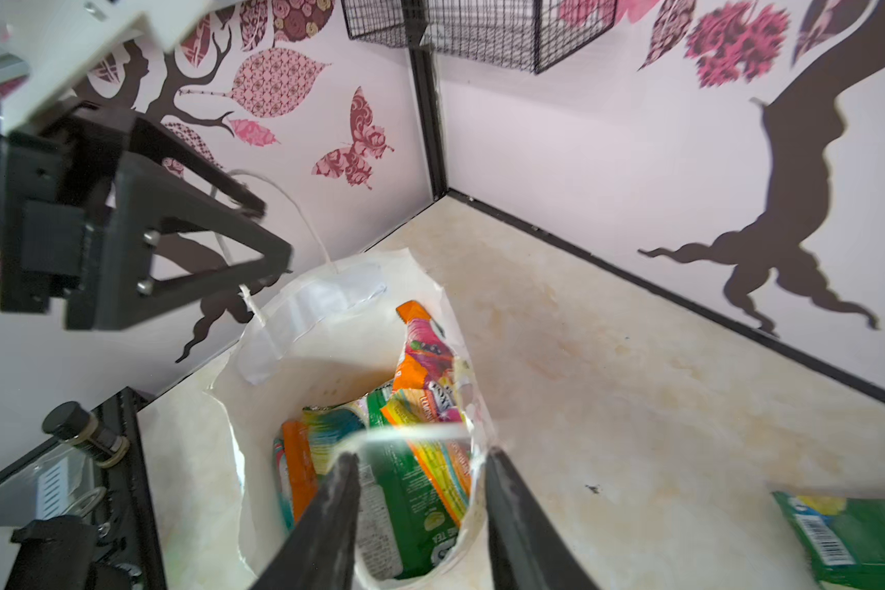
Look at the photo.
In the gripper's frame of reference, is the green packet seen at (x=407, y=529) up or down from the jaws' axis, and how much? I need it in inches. The TCP, moving up or down in the gripper frame to center on the green packet seen at (x=407, y=529), needs to go 8 inches down.
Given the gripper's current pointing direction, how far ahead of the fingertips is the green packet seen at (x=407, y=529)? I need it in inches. Approximately 4 inches.
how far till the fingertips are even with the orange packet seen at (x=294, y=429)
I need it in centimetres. 17 centimetres forward.
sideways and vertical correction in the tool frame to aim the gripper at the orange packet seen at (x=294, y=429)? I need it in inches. The gripper should go 5 inches to the left and 7 inches down.
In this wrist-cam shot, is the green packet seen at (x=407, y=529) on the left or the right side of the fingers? Left, judging by the image.
